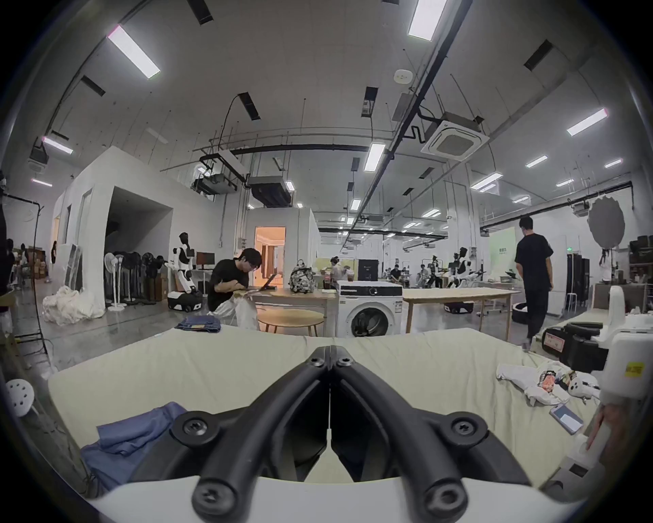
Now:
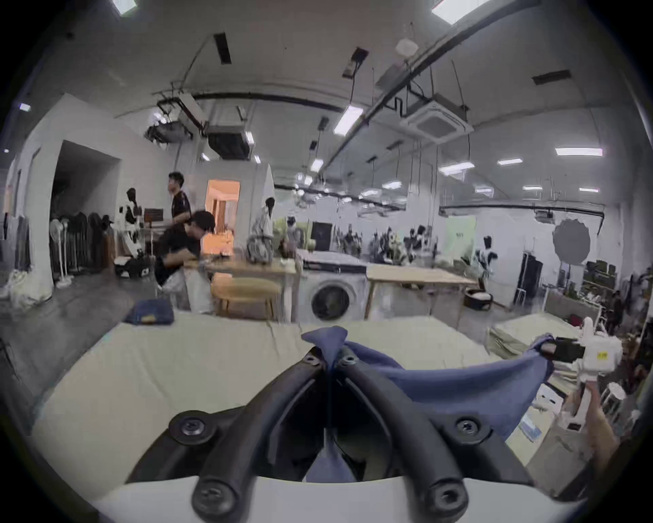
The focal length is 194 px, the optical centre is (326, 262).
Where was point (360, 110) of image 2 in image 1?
[383, 145]
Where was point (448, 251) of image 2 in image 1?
[493, 269]
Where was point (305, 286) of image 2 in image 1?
[344, 309]
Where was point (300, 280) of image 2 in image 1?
[338, 304]
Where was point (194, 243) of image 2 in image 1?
[243, 275]
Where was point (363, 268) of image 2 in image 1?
[399, 289]
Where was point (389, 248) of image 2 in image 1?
[437, 276]
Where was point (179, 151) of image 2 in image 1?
[226, 201]
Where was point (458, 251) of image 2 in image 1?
[503, 267]
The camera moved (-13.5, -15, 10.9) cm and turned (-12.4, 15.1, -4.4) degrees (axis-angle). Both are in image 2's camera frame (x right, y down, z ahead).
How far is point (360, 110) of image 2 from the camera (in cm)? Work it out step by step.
In image 1: (383, 145)
Lens distortion: too large to triangulate
Estimated depth ≈ 286.6 cm
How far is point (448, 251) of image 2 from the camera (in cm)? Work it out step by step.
In image 1: (493, 269)
Lens distortion: too large to triangulate
Estimated depth ≈ 487.0 cm
